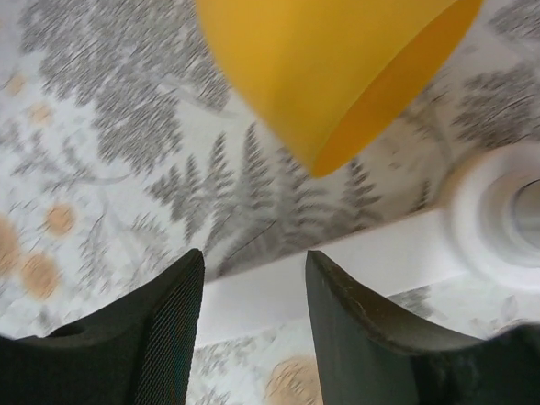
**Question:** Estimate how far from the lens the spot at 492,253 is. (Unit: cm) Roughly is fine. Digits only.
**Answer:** 15

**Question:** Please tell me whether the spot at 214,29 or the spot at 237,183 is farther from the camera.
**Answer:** spot at 237,183

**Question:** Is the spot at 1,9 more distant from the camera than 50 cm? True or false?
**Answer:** False

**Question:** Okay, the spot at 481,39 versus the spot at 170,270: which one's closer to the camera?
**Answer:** spot at 170,270

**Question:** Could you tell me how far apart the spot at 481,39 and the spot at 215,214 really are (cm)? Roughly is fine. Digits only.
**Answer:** 15

